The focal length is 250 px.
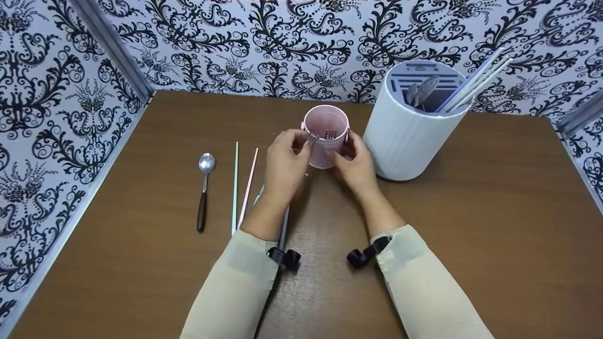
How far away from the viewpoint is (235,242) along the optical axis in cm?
38.5

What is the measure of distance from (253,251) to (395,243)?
0.769 ft

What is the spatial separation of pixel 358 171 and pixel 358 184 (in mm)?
25

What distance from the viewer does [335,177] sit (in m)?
0.567

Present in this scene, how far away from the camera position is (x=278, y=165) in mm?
414

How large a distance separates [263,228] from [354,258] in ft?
0.575

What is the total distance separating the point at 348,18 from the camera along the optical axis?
49.3cm

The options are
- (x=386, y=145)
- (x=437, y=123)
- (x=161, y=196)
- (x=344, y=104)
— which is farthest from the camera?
(x=344, y=104)

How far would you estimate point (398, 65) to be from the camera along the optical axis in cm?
45.2

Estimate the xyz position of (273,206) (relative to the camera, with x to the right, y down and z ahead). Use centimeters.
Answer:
(-4.4, 6.3, 39.9)

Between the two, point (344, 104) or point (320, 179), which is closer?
point (320, 179)

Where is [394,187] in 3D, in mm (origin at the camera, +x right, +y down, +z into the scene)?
(213, 45, 557)

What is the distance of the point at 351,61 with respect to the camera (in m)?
0.581

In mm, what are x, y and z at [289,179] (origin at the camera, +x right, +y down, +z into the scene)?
(-17, 21, 410)

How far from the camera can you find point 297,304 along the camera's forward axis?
43.4 cm

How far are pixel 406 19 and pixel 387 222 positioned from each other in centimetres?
39.3

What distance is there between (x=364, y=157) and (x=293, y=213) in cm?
19.0

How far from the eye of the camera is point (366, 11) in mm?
477

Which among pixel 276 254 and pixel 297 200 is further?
pixel 297 200

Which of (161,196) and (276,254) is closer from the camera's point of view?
(276,254)

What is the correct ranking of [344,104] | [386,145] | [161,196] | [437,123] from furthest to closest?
[344,104]
[161,196]
[386,145]
[437,123]

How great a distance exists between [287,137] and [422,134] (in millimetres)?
229

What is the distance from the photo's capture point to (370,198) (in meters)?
0.465
